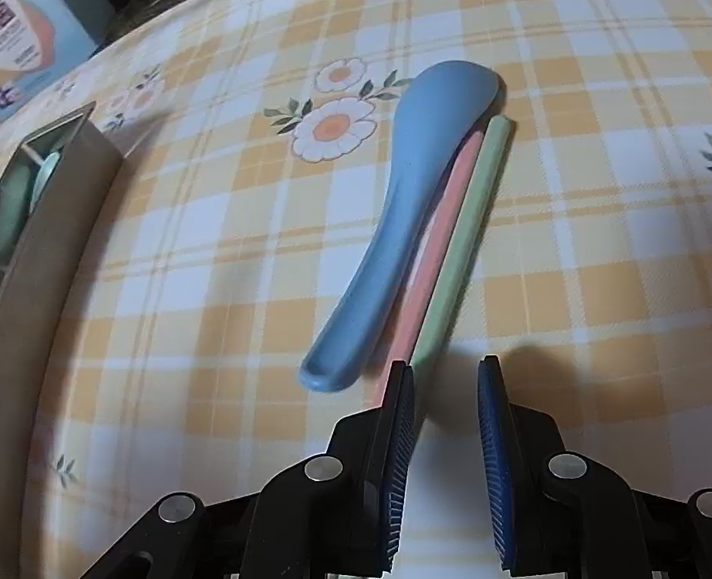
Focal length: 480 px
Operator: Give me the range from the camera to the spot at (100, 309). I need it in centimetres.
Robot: 21 cm
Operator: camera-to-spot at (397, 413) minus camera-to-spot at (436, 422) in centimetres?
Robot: -3 cm
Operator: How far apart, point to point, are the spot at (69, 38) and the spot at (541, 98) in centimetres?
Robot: 57 cm
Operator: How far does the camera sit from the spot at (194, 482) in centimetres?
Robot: 15 cm
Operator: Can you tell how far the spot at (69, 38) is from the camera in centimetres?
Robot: 45 cm
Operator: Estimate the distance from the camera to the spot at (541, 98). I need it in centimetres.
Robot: 17 cm
